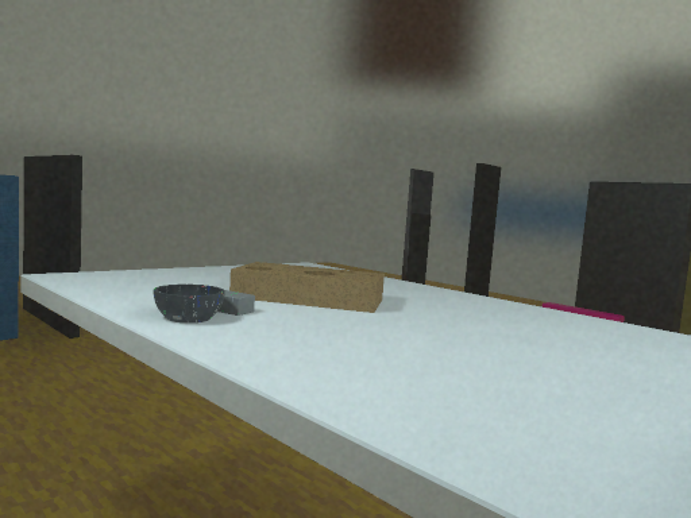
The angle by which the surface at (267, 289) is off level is 90 deg.
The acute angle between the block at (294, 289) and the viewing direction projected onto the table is 80 deg.
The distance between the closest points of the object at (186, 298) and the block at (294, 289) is 0.100 m.
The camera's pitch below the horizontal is 6 deg.
